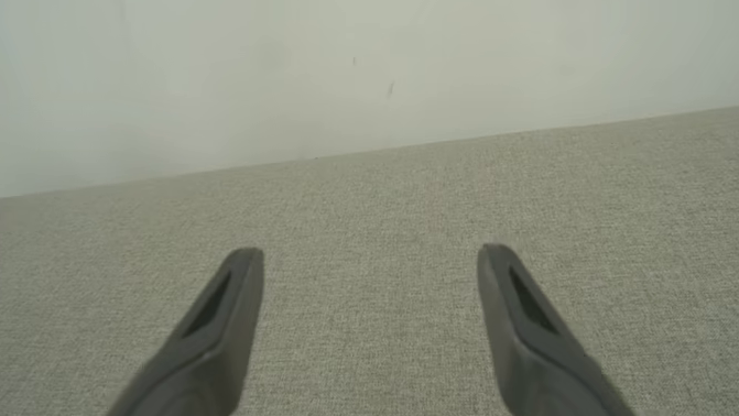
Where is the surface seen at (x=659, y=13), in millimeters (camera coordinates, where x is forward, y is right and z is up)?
(481, 267, 179)

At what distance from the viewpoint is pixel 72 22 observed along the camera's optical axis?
56.0cm

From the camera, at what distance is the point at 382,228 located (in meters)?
0.313

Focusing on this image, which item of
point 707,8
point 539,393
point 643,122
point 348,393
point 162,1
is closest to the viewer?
point 539,393

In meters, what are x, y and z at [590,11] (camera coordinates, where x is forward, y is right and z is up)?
(0.489, 0.206, 0.182)

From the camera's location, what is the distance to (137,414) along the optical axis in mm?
70

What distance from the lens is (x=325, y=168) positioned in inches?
16.17

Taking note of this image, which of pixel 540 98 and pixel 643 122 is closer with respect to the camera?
pixel 643 122

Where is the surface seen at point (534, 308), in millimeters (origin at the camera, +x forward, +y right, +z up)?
(91, 28, -17)

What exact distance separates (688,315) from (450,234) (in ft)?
0.396

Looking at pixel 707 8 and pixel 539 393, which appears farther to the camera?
pixel 707 8

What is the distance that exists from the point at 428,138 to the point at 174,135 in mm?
285

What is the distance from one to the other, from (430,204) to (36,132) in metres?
0.530

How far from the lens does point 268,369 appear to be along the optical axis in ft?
0.782

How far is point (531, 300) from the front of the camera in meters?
0.092

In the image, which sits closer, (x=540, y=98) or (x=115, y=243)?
(x=115, y=243)

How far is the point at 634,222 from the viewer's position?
0.906 ft

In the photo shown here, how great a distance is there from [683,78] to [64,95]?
25.54 inches

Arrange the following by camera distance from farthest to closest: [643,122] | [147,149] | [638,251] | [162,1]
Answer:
[147,149], [162,1], [643,122], [638,251]

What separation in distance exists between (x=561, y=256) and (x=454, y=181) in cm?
10.4

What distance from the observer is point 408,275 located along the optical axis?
0.273 metres

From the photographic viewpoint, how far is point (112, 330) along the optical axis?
0.281 m

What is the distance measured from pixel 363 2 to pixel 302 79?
102mm
